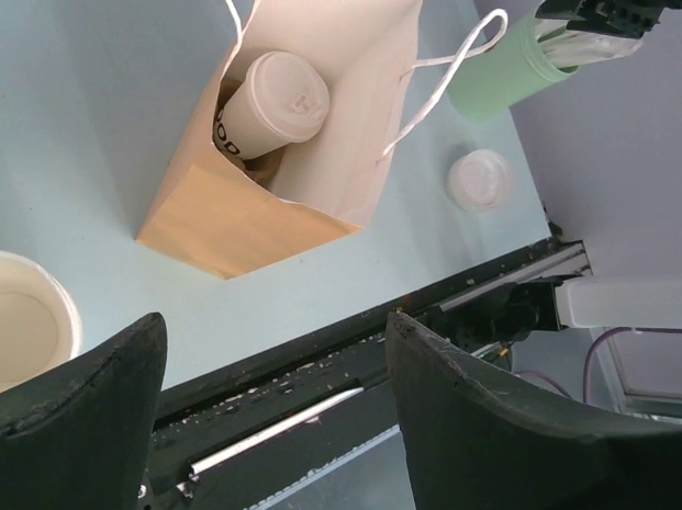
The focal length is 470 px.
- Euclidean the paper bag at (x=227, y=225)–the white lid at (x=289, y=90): 17 cm
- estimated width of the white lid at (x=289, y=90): 9 cm
